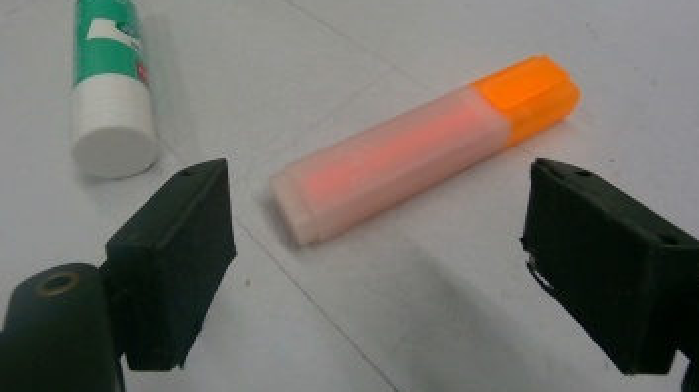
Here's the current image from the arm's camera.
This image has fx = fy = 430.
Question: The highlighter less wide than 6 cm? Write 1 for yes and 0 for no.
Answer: 1

